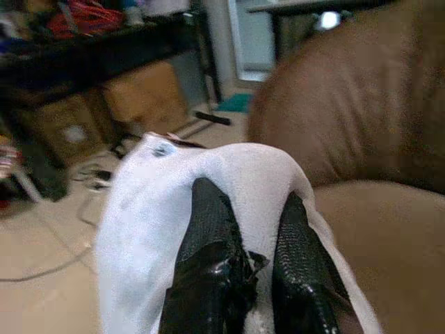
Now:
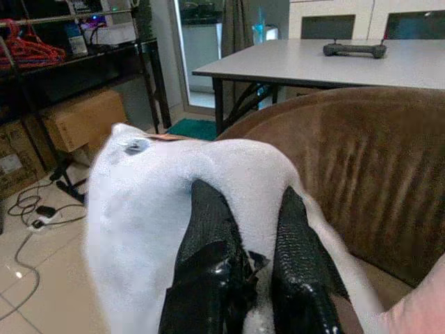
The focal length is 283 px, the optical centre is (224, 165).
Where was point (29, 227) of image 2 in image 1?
[90, 189]
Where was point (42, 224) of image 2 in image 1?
[102, 186]
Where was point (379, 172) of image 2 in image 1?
out of view
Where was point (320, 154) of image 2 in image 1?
[408, 67]
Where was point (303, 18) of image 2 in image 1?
out of view
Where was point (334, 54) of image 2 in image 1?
out of view
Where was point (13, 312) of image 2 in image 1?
[75, 260]
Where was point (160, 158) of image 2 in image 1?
moved
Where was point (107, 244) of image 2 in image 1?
moved
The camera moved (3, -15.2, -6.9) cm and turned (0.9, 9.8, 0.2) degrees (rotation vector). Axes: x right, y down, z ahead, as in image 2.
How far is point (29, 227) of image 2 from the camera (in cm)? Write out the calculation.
Same point in image 1: (90, 189)
Lens distortion: small
With the camera's turn undone = (90, 189) rotated by (-0.9, -9.8, -0.2) degrees = (25, 197)
Disparity in y = 197 - 227 = -30 px
Pixels from centre = 197 - 165 = 32 px
Depth = (focal length × move down - pixels from centre × move ahead) / disparity = (283 × (-15.2) - 32 × (-6.9)) / (-30) = (-4301.6 - (-220.8)) / (-30) = -4080.8 / (-30) = 136.0 cm
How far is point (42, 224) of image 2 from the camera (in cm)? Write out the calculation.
Same point in image 1: (102, 186)
Lens distortion: small
With the camera's turn undone = (102, 186) rotated by (-0.9, -9.8, -0.2) degrees = (39, 193)
Disparity in y = 193 - 224 = -31 px
Pixels from centre = 193 - 165 = 28 px
Depth = (focal length × move down - pixels from centre × move ahead) / disparity = (283 × (-15.2) - 28 × (-6.9)) / (-31) = (-4301.6 - (-193.2)) / (-31) = -4108.4 / (-31) = 132.5 cm
